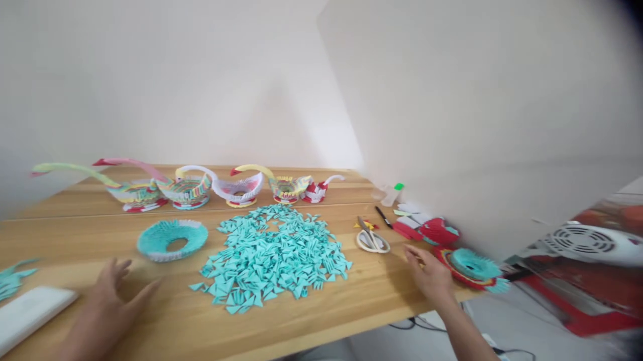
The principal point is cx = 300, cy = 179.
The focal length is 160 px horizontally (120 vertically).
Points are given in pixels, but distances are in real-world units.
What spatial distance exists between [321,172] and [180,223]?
21.91 inches

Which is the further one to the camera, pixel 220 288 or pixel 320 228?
pixel 320 228

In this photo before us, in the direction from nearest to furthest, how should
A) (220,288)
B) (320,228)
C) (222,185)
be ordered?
1. (220,288)
2. (320,228)
3. (222,185)

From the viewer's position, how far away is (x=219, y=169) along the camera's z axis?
0.813 meters

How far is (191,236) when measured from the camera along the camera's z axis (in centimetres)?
39.3

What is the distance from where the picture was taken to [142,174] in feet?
1.427

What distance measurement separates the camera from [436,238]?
47.4 cm

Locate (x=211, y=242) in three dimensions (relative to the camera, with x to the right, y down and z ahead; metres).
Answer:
(-0.226, 0.213, 0.402)

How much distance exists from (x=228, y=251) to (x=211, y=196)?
11.39 inches

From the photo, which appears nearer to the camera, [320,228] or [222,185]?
[320,228]

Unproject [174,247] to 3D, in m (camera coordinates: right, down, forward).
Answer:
(-0.320, 0.230, 0.402)

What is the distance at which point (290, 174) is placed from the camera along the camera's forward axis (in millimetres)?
677

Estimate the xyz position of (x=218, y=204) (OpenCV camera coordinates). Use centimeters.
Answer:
(-28.1, 11.2, 53.9)

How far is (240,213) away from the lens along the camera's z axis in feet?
1.650

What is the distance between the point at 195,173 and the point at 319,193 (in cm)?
45.1

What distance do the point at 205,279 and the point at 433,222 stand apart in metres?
0.635

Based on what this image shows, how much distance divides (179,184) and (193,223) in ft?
0.717

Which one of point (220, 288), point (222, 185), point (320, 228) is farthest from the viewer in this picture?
point (222, 185)

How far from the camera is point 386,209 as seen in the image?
2.142ft

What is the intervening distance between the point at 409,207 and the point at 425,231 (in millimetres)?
145

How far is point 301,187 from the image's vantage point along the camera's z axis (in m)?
0.566

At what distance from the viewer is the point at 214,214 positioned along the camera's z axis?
0.487 m
